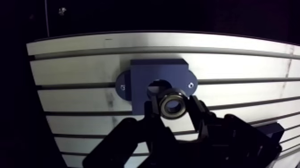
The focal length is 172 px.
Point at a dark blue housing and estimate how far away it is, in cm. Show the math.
Location: (159, 76)
Endpoints: (117, 94), (188, 66)
Apparent size = sqrt((188 - 117)^2 + (94 - 66)^2) = 76 px
Real size ≈ 10.5 cm
Distance = focal length * real size / apparent size = 172 * 10.5 / 76 = 23.8 cm
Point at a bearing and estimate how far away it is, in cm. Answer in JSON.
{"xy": [172, 104], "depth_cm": 18.3}
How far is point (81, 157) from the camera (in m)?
0.313
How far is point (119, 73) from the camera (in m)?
0.240
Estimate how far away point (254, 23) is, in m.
0.219
